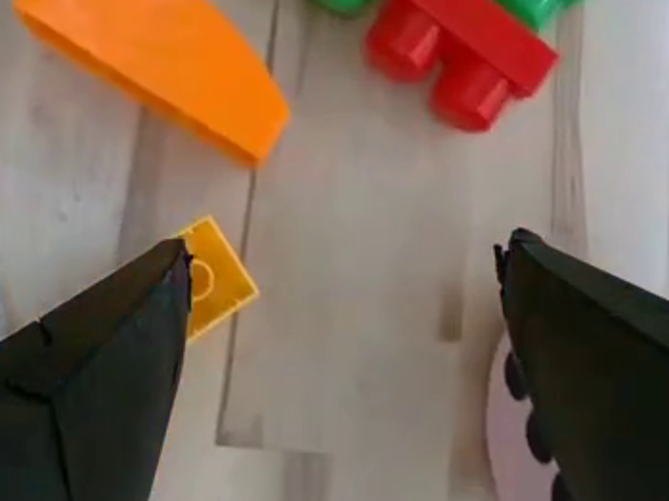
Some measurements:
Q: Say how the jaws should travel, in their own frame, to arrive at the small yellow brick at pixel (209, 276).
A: left by 3.9 cm, then down by 5.0 cm, then forward by 8.1 cm
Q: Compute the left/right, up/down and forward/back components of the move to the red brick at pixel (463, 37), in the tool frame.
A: right by 4.8 cm, then up by 2.1 cm, then forward by 12.5 cm
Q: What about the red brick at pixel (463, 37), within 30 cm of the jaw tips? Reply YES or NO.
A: YES
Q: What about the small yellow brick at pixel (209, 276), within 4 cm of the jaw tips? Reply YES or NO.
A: NO
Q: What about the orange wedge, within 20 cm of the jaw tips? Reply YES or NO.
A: YES
